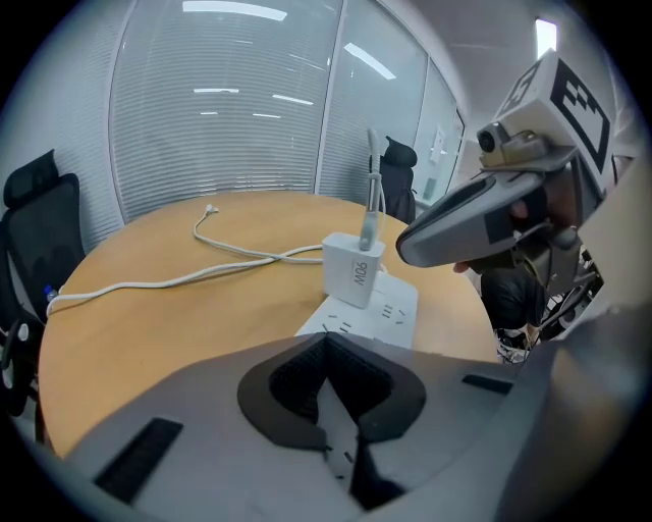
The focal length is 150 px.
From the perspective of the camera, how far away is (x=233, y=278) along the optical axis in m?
0.176

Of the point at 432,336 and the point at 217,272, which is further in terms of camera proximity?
the point at 217,272

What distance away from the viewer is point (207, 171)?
54.1cm

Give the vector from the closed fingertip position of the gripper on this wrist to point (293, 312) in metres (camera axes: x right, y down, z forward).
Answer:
(-0.040, 0.002, 0.041)

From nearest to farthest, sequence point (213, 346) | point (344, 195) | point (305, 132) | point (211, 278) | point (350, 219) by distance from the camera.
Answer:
point (213, 346), point (211, 278), point (350, 219), point (305, 132), point (344, 195)

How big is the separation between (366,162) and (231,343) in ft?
4.146

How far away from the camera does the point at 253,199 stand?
0.527 m

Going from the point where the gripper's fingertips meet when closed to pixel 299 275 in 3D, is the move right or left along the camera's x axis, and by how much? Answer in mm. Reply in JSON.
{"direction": "left", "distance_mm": 42}

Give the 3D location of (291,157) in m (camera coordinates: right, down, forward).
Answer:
(-0.177, -0.544, 0.729)

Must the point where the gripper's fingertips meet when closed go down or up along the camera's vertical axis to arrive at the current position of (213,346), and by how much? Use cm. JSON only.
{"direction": "down", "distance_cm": 2.2}

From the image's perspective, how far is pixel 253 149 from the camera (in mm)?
602

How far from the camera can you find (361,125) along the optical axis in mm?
818

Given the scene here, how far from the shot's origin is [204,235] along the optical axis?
0.260 meters

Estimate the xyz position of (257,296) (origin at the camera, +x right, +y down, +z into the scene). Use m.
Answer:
(-0.075, 0.042, 0.161)

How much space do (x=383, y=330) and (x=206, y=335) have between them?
0.167 m

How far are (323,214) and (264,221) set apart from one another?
7.32 inches

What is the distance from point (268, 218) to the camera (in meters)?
0.367

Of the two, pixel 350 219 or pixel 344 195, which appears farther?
pixel 344 195

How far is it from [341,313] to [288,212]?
0.360 meters

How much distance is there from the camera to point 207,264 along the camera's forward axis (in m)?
0.190

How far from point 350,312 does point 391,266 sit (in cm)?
13.7

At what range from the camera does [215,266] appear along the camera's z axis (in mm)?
175

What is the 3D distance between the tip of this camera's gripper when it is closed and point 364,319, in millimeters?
47

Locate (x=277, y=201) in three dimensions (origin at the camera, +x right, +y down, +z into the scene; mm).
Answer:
(-175, -213, 538)

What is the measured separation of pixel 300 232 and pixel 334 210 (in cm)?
25.1

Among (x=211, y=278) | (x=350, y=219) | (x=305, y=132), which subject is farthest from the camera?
(x=305, y=132)

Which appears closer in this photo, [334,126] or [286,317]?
[286,317]
